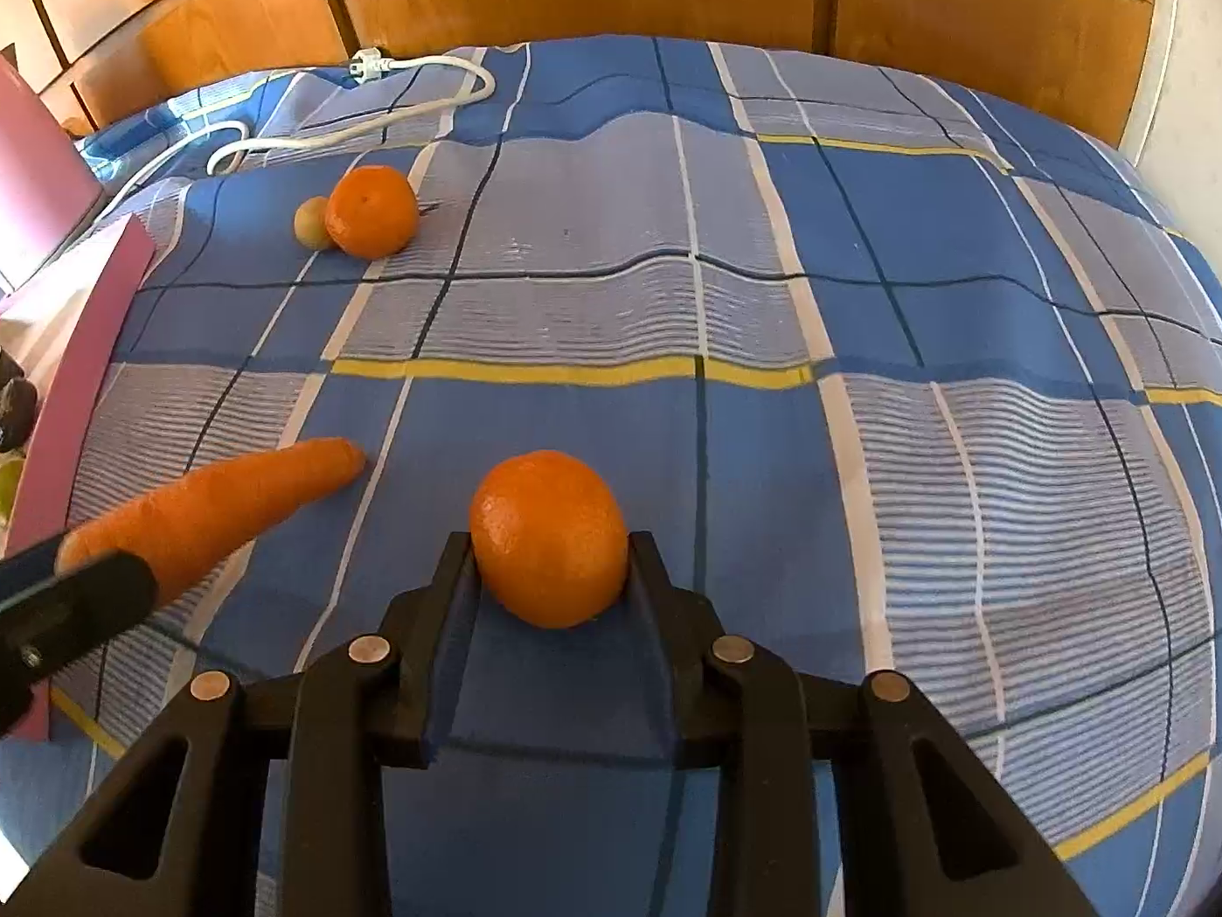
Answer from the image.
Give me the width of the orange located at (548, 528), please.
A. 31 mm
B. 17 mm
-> A
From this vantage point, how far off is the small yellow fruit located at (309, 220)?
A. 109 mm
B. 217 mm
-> B
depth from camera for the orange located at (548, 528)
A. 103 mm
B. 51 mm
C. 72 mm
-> A
